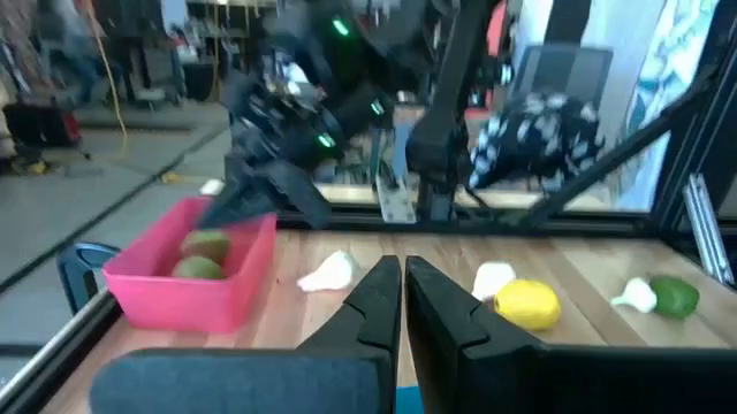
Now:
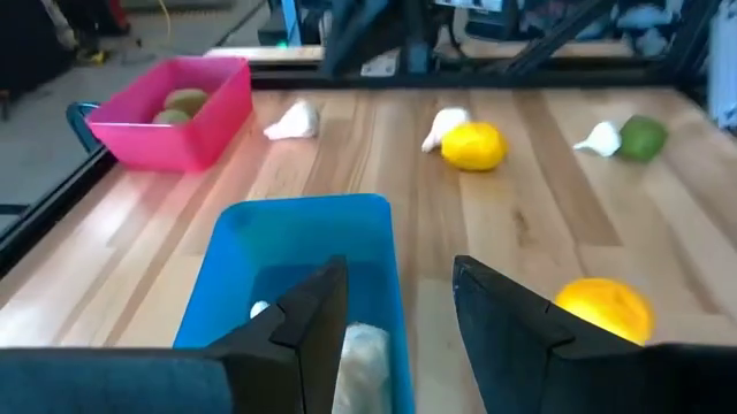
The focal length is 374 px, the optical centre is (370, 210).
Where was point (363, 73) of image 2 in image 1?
[385, 218]
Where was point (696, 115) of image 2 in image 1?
[693, 269]
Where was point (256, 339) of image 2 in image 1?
on the gripper
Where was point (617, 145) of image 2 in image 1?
[655, 303]
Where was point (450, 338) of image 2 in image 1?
out of view
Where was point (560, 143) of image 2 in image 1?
[594, 295]
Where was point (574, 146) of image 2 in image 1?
[611, 300]
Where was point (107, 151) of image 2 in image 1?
[114, 307]
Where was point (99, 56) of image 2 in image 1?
[39, 167]
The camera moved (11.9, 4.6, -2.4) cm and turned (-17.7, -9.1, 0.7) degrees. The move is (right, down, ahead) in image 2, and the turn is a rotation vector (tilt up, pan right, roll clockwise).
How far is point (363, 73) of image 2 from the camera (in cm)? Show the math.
In image 1: (385, 218)
Lens distortion: small
Corrected for the turn = (385, 218) rotated by (17.7, 9.1, -0.7) degrees = (447, 98)
Shift in x = 447 - 363 = 84 px
Pixels from centre = 447 - 370 = 77 px
Depth = (focal length * move right - pixels from centre * move ahead) / shift = (374 * 11.9 - 77 * (-2.4)) / 84 = (4450.6 - (-184.8)) / 84 = 4635.4 / 84 = 55.2 cm
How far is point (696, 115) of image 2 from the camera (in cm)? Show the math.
In image 1: (693, 269)
Lens distortion: small
Corrected for the turn = (693, 269) rotated by (17.7, 9.1, -0.7) degrees = (814, 147)
Shift in x = 814 - 696 = 118 px
Pixels from centre = 814 - 370 = 444 px
Depth = (focal length * move right - pixels from centre * move ahead) / shift = (374 * 11.9 - 444 * (-2.4)) / 118 = (4450.6 - (-1065.6)) / 118 = 5516.2 / 118 = 46.7 cm
